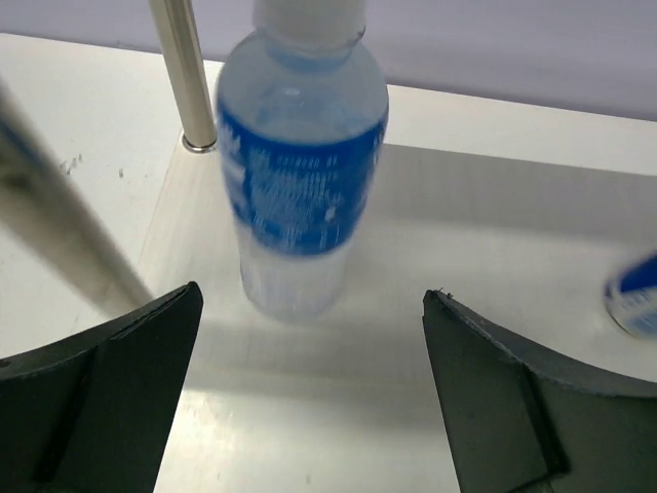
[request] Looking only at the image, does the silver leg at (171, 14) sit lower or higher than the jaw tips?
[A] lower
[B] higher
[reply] B
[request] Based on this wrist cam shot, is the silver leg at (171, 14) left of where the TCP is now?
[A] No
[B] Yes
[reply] B
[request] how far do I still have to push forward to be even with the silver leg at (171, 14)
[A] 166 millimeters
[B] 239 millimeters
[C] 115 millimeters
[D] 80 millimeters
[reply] A
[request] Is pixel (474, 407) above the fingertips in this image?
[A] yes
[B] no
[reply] B
